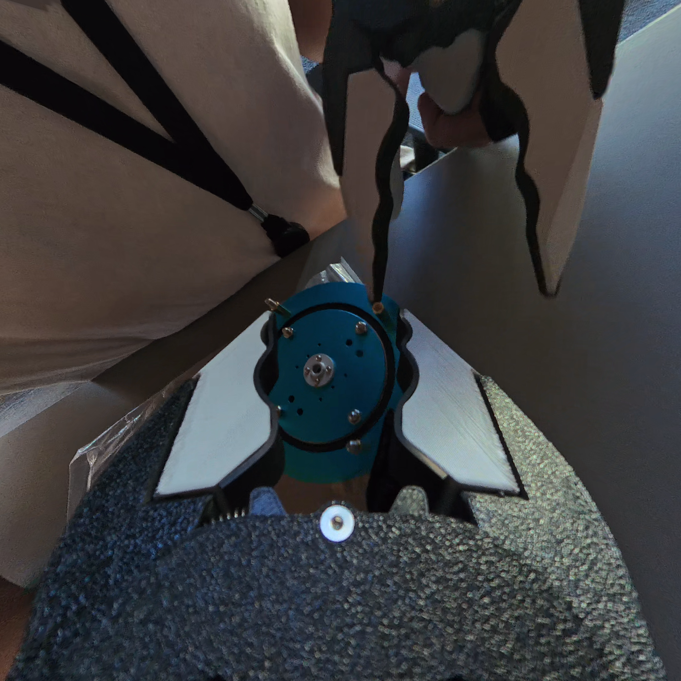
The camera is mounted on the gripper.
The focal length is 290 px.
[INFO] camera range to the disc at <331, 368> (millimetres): 163
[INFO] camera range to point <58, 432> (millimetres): 294
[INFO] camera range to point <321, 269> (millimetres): 231
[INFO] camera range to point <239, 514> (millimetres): 68
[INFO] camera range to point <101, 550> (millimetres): 52
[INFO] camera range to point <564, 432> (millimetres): 137
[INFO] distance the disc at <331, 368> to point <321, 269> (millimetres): 101
